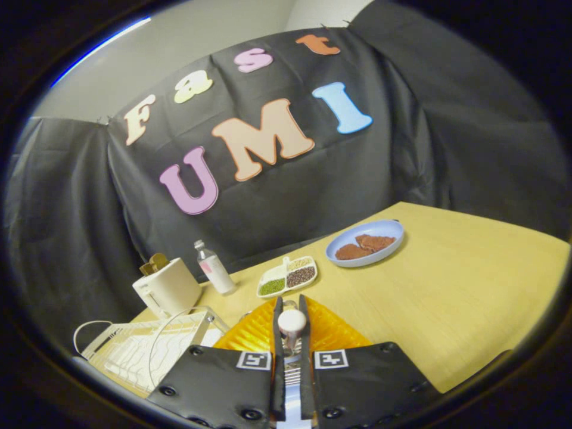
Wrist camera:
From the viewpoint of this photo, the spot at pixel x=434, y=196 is 0.663 m away.
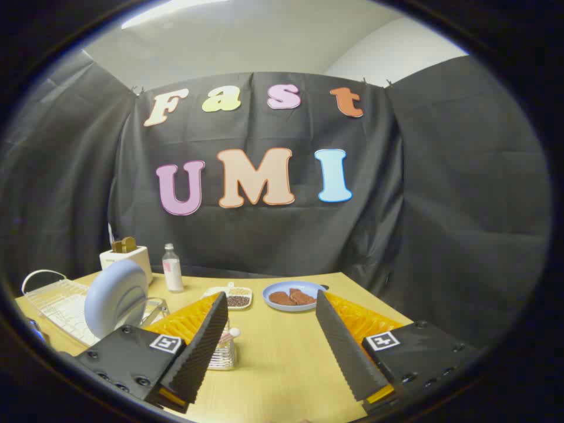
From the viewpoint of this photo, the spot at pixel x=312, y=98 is 0.957 m away.
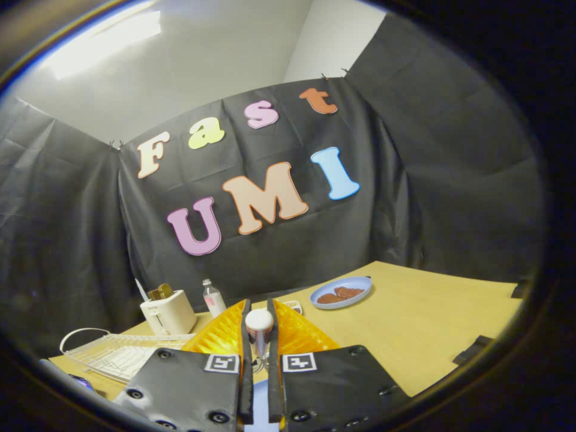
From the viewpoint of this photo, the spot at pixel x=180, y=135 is 1.062 m away.
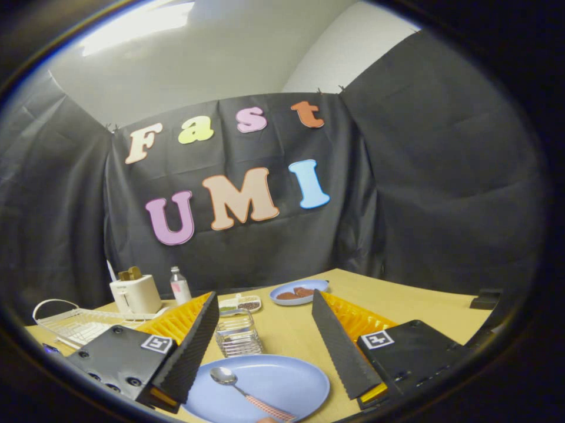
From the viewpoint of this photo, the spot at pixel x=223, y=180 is 1.046 m away.
